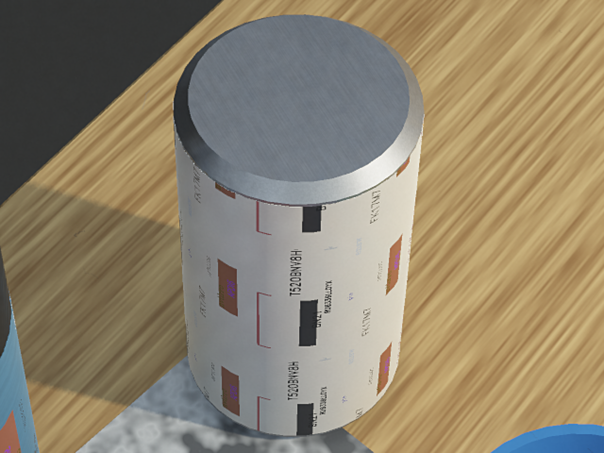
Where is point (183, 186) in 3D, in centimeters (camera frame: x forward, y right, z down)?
(49.9, -3.2, -1.1)

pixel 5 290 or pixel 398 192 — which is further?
pixel 398 192

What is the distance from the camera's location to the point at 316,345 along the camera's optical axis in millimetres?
524

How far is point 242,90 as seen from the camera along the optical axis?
490 mm

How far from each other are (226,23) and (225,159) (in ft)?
0.668

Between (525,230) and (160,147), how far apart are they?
0.414ft

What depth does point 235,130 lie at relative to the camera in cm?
48.1

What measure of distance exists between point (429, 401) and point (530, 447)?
0.319ft

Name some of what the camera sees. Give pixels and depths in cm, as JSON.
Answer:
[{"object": "can", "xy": [295, 219], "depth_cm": 47.7}]

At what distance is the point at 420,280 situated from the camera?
0.604 m

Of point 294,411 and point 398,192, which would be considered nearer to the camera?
point 398,192

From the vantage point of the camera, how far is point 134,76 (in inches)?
46.32

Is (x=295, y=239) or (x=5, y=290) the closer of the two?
(x=5, y=290)

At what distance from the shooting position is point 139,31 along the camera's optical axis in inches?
45.36

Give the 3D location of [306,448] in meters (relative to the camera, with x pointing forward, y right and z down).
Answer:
(0.565, 0.001, 0.067)

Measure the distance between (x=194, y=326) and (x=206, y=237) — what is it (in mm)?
53

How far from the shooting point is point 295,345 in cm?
52.3

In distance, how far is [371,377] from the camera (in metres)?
0.553
